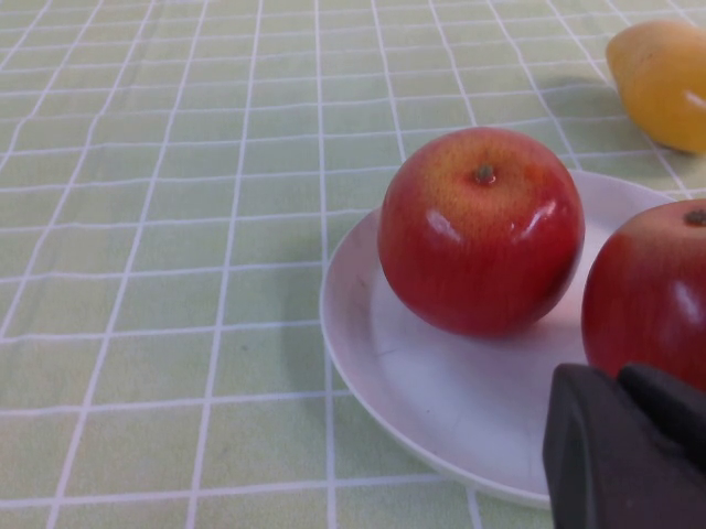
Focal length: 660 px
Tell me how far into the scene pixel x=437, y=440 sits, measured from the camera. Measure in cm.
roughly 24.5 cm
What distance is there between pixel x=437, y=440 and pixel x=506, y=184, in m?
roughly 0.096 m
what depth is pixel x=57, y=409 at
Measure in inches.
roughly 10.6 in
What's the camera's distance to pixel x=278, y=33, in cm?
roughly 53.8 cm
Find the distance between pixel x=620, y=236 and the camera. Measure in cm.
roughly 23.3 cm
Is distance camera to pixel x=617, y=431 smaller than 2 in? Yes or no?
no
